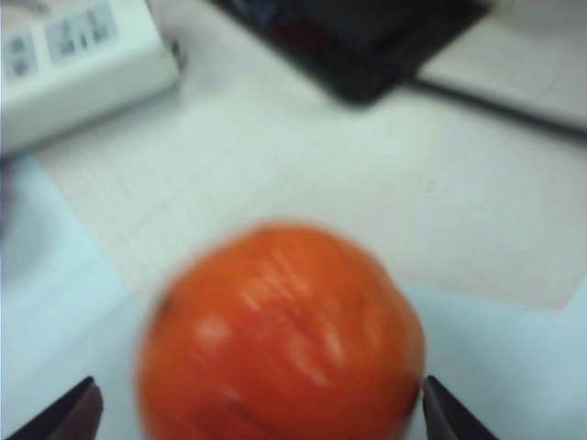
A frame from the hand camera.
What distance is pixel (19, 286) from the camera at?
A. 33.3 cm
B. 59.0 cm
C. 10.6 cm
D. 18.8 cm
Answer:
D
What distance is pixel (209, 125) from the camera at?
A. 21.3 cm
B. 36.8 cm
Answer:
A
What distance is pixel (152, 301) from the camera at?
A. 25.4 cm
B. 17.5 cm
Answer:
B
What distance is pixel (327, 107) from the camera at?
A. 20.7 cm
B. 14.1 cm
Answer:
A
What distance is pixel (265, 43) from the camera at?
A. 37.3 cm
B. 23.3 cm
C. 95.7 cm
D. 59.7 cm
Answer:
B
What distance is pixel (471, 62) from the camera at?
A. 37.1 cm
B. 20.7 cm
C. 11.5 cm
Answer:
B
